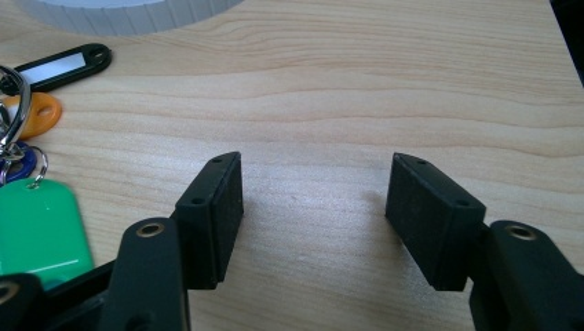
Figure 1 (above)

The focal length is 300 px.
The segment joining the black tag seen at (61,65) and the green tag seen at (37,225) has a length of 82 mm.
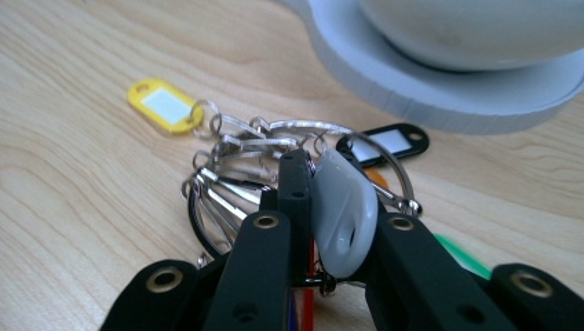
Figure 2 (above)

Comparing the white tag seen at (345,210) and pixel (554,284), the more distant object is the white tag seen at (345,210).
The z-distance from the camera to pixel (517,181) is 141 mm.
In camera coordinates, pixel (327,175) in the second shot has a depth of 94 mm.
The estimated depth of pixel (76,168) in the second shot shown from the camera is 137 mm.
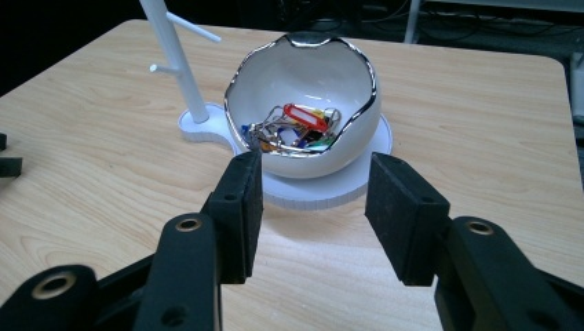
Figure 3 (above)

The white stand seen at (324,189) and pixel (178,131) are 215 mm apart.
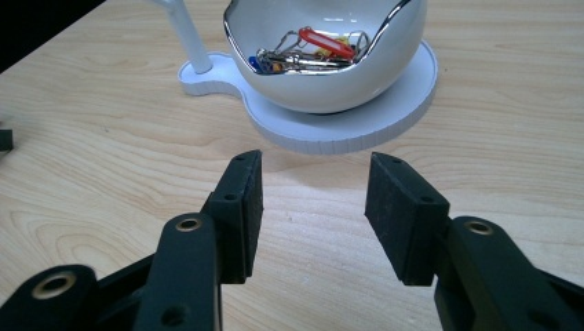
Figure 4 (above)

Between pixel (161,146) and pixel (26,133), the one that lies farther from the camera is pixel (26,133).
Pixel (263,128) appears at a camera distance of 244 mm.
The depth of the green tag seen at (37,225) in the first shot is 96 mm.
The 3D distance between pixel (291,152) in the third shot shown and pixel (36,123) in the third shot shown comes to 442 mm.
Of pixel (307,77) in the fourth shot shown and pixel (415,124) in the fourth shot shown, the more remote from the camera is pixel (415,124) in the fourth shot shown.
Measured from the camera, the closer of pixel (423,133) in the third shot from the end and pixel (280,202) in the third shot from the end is pixel (280,202) in the third shot from the end.
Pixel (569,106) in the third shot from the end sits 167 mm from the camera.
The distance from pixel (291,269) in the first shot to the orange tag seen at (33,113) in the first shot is 123 mm.
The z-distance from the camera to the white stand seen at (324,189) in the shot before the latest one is 276 mm.
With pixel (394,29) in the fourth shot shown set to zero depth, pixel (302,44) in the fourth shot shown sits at 70 mm.
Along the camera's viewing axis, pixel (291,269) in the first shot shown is 100 mm out.
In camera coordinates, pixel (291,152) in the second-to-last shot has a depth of 233 mm.
